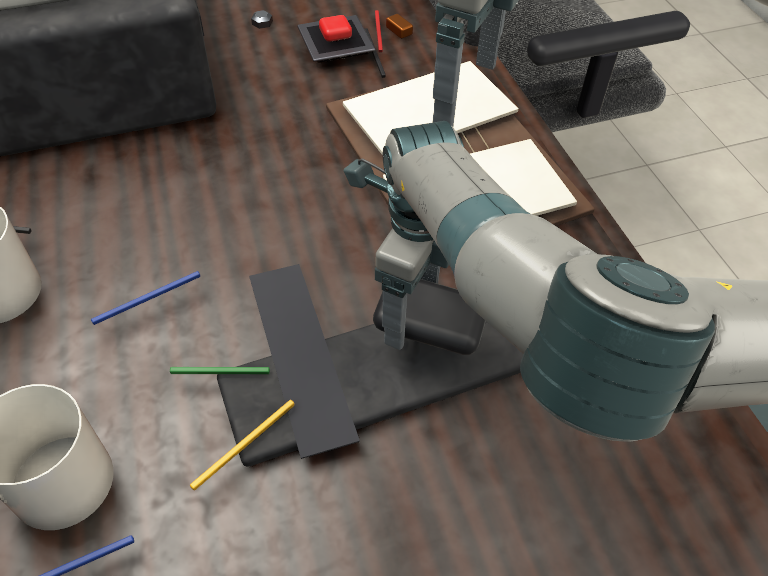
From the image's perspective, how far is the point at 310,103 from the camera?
1355 millimetres

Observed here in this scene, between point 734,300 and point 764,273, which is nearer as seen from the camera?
point 734,300

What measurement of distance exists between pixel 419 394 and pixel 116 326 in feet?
1.445

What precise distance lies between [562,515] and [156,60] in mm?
922

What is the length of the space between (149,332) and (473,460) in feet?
1.578

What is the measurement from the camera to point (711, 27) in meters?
2.896

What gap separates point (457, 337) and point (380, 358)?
0.413ft

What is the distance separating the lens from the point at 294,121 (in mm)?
1322

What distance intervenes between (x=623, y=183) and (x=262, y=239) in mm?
1546

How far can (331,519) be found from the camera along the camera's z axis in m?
0.874

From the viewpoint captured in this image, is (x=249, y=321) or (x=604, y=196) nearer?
(x=249, y=321)

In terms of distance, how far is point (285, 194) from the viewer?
120.8 centimetres

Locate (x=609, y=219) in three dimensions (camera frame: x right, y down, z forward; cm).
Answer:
(36.4, -11.1, 118.7)

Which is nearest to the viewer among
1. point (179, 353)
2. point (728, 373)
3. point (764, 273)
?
point (728, 373)

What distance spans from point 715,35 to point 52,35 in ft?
8.451

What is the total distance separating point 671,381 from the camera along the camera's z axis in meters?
0.440

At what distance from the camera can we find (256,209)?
118.5 centimetres

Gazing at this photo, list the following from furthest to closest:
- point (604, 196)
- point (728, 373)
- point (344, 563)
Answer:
point (604, 196)
point (344, 563)
point (728, 373)

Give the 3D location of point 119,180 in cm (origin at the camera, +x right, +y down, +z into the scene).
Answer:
(-43.9, -17.8, 122.0)

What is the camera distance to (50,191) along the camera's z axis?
1201 mm

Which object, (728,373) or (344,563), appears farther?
(344,563)

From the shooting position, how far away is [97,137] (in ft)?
4.175

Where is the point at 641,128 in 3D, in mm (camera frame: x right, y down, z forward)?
(878, -544, 2507)
